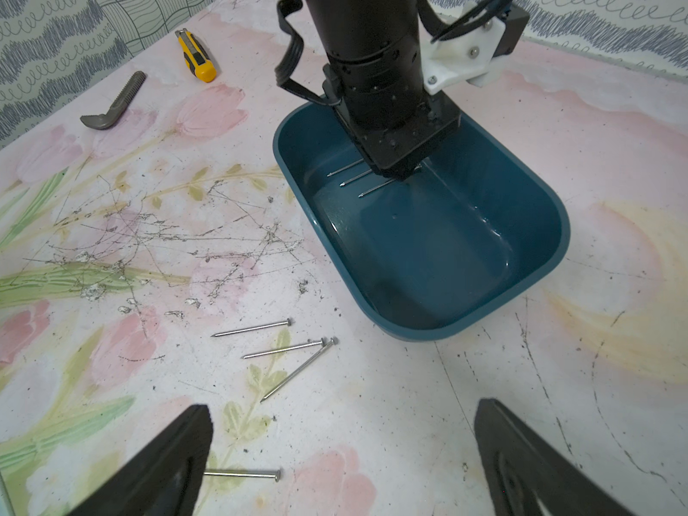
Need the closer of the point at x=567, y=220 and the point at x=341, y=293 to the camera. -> The point at x=567, y=220.
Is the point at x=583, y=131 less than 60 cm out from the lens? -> Yes.
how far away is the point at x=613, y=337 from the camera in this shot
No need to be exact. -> 23 cm.
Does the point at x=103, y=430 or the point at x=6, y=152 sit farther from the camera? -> The point at x=6, y=152.
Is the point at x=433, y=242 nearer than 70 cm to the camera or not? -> Yes.
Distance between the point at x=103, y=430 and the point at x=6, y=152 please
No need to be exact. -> 46 cm.
